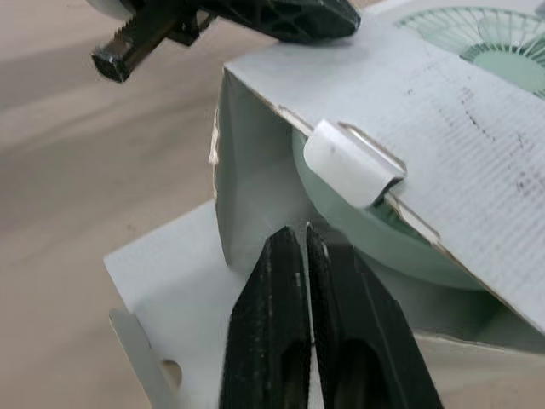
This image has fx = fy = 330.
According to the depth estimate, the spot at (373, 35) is 153 mm from the camera.
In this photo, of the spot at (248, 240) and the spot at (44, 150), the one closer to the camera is the spot at (248, 240).
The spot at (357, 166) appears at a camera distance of 102 mm.
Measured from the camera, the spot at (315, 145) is 109 mm away.
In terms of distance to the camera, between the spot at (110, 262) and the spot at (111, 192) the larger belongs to the spot at (111, 192).
